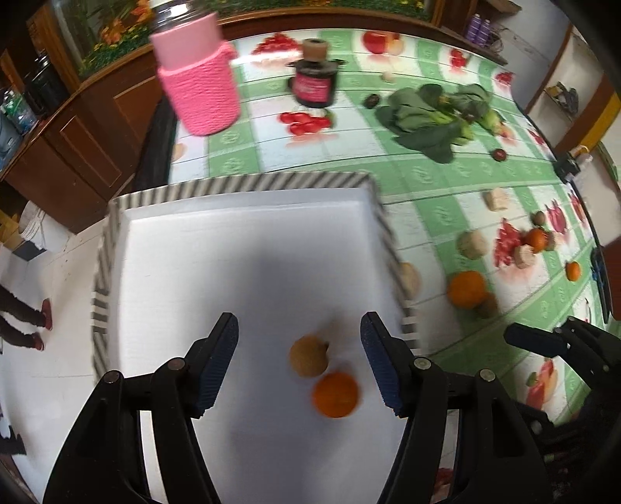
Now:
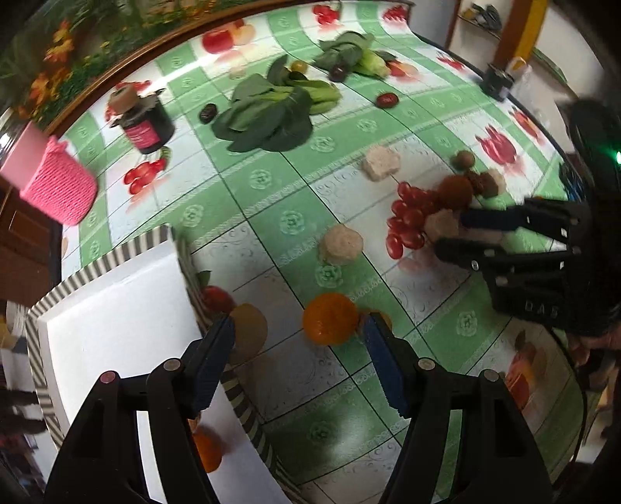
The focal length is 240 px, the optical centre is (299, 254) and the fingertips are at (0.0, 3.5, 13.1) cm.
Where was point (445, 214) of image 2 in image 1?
[527, 249]
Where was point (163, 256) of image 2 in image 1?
[345, 200]
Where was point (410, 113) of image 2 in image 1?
[510, 170]
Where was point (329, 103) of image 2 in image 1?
[465, 140]
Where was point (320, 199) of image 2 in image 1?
[460, 207]
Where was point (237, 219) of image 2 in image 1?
[405, 196]
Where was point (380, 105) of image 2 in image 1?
[494, 156]
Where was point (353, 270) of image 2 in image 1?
[475, 264]
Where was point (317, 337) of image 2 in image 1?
[460, 303]
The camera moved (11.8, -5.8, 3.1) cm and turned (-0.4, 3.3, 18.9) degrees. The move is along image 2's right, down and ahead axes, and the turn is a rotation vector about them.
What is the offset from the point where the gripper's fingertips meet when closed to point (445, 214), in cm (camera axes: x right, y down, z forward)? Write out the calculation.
In image 1: (527, 249)
Lens distortion: too large to triangulate
Depth ≈ 15.7 cm
Right of the camera ≈ 11.2 cm
Down from the camera ≈ -3.1 cm
From the fingertips = (right, down, depth) - fingertips = (11.2, -3.1, 15.7) - (0.0, 3.5, 13.1) = (11.2, -6.6, 2.6) cm
If I closed now, would that point be between the fingertips? no
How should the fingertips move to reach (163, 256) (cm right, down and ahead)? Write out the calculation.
In image 1: (345, 200)
Lens distortion: too large to triangulate
Depth ≈ 17.2 cm
Right of the camera ≈ -11.0 cm
Down from the camera ≈ 0.1 cm
From the fingertips = (right, down, depth) - fingertips = (-11.0, 0.1, 17.2) - (0.0, 3.5, 13.1) = (-11.0, -3.4, 4.1) cm
If I closed now, would that point be between the fingertips? no
